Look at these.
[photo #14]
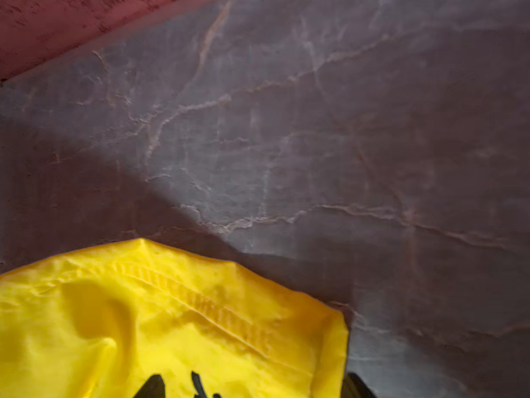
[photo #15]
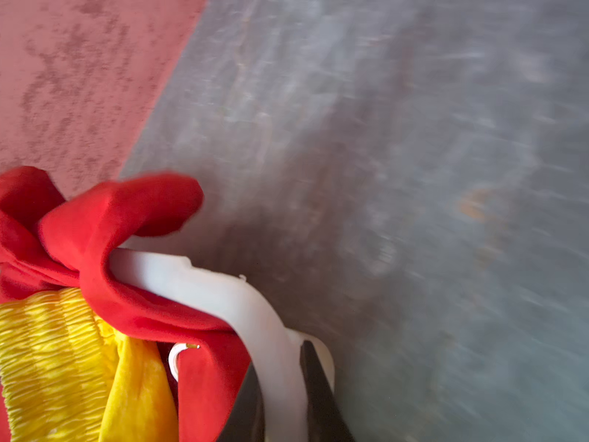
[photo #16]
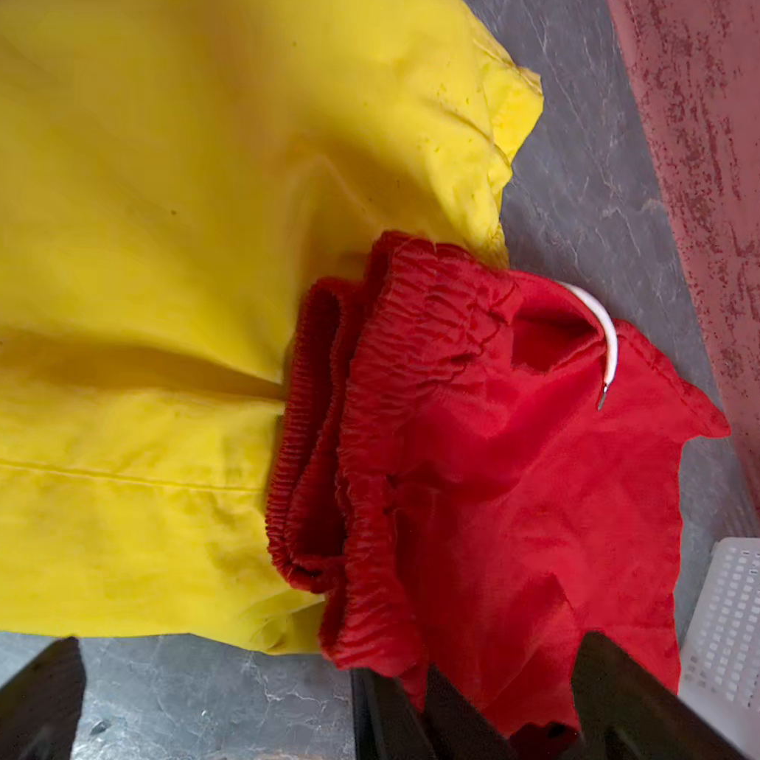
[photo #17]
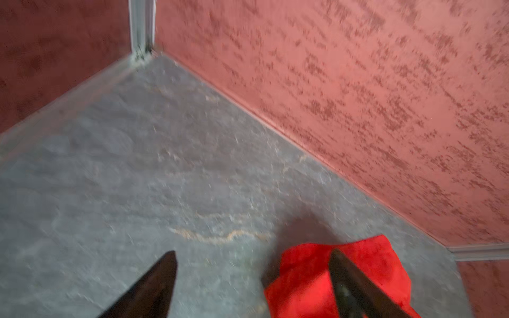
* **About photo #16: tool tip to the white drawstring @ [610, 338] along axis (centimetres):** 19.4
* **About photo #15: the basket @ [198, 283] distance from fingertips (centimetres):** 4.0
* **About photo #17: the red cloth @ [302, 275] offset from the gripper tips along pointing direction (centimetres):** 9.5
